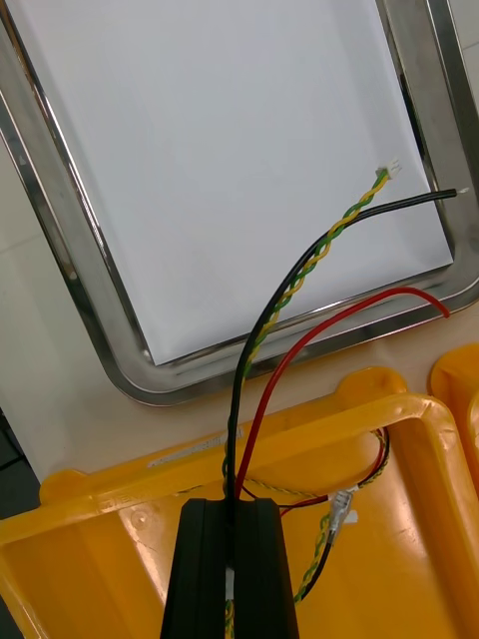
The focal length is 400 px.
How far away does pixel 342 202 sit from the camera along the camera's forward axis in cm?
25.2

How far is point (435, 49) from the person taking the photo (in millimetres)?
207

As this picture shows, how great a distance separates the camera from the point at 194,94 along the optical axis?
0.806 ft

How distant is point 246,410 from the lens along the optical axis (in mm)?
291

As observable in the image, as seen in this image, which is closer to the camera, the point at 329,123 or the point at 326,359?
the point at 329,123

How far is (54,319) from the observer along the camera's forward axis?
289mm

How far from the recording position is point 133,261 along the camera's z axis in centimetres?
27.1

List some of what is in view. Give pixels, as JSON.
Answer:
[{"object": "cables", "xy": [234, 413]}]

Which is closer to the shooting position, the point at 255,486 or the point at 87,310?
the point at 87,310

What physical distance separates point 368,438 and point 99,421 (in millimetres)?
202

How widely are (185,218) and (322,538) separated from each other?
0.261 meters

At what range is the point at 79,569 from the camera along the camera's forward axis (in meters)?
0.310

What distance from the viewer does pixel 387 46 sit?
232 millimetres

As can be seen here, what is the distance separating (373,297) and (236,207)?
10.7 centimetres

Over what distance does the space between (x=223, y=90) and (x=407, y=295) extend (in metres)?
0.173

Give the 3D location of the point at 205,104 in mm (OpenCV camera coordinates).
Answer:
(-16, -135, 246)

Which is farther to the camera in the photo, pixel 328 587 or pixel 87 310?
pixel 328 587

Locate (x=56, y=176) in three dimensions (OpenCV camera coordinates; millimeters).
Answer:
(-111, -91, 248)
